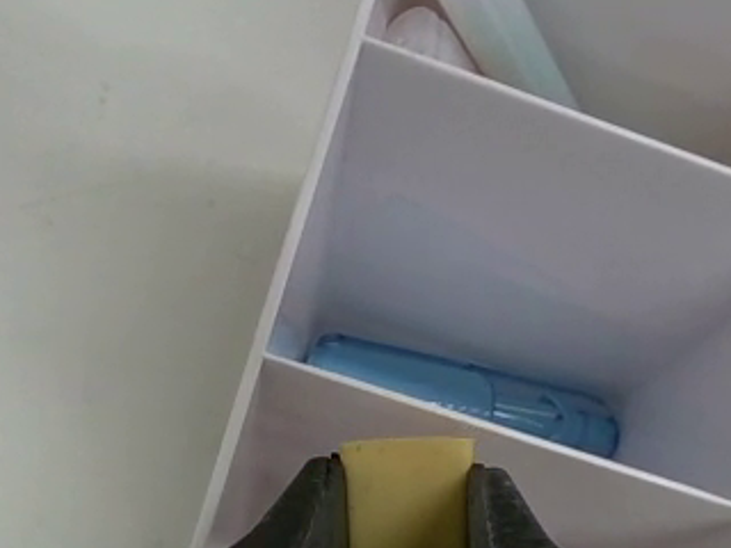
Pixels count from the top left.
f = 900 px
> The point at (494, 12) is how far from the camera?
7.0 in
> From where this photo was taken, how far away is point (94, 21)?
11.2 in
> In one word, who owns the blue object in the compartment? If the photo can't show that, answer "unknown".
Unknown
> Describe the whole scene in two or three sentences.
A white container divided into compartments sits on a pale, plain surface. A blue, elongated object lies in the middle compartment, and some pale items are partly visible in the one above it. The gripper, with a yellowish block-like piece between dark parts, shows at the bottom edge.
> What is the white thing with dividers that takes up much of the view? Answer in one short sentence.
It is a white box or organizer split into compartments.
